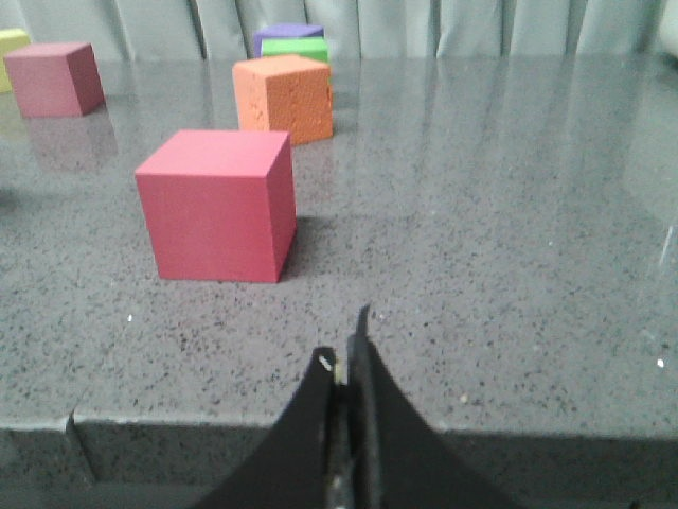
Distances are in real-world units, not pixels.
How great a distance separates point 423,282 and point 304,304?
0.200 ft

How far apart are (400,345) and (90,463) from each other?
0.131 m

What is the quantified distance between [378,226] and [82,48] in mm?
392

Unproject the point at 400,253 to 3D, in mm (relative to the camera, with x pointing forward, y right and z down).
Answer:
(286, 36, 6)

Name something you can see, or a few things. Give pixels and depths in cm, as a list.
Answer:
- red cube [216, 204]: 24.4 cm

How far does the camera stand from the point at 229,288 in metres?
0.261

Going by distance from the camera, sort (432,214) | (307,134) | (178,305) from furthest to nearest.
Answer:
(307,134) > (432,214) > (178,305)

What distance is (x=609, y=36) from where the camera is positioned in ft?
2.295

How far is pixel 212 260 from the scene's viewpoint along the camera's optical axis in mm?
260

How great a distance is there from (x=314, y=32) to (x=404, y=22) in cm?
18.8

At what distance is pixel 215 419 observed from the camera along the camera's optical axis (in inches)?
7.53

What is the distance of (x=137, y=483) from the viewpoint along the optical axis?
0.678 feet

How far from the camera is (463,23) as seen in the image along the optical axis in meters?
0.702

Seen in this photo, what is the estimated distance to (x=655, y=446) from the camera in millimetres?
182

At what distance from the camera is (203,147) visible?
26.6 cm

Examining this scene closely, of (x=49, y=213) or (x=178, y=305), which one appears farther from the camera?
(x=49, y=213)

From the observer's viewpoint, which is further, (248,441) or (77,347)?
(77,347)

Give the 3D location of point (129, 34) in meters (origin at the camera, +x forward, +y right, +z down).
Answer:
(0.733, -0.287, -0.289)
